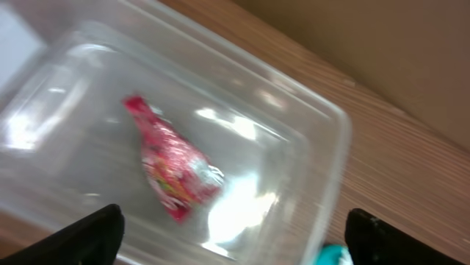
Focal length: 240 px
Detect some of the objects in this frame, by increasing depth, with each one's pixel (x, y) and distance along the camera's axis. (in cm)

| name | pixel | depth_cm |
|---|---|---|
| clear plastic container | [70, 146] | 25.1 |
| red candy wrapper | [182, 177] | 25.2 |
| brown cardboard box | [416, 54] | 28.9 |

